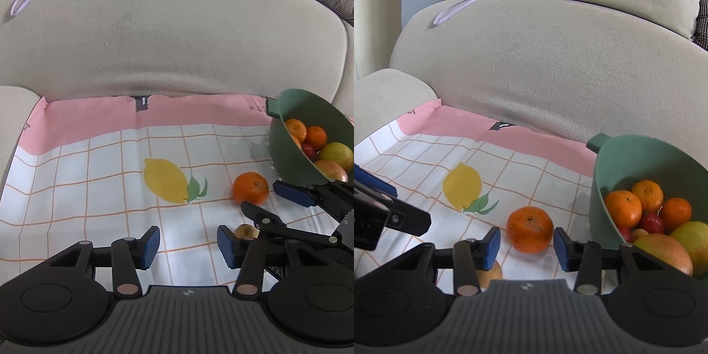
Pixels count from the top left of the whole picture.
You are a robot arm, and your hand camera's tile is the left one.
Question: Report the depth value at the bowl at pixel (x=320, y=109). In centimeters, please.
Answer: 28.2 centimeters.

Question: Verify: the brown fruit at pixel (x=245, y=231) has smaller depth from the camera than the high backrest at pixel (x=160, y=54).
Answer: Yes.

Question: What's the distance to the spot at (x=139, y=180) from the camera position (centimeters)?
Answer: 24.2 centimeters.

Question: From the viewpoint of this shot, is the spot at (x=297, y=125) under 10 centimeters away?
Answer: No.

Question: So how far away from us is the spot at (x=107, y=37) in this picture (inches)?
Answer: 10.8 inches.

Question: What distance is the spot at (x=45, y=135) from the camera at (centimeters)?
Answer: 29.2 centimeters.

